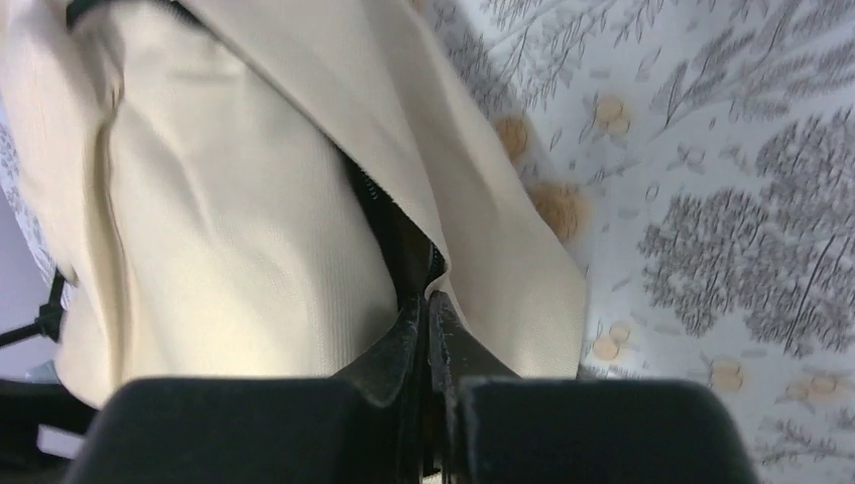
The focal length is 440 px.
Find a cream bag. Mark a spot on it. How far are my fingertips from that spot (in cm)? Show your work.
Where the fingertips would meet: at (429, 300), depth ≈ 14.9 cm
Cream bag: at (186, 123), depth ≈ 14.4 cm
Forward = object depth - fingertip depth = 14.4 - 14.9 = -0.5 cm
Right of the fingertips ≈ -8.1 cm
Down from the fingertips ≈ -5.9 cm
Straight-line distance = sqrt(forward^2 + right^2 + down^2) = sqrt((-0.5)^2 + (-8.1)^2 + (-5.9)^2) = 10.0 cm
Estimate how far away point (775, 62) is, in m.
0.14
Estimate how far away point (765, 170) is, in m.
0.15
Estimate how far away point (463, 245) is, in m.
0.18
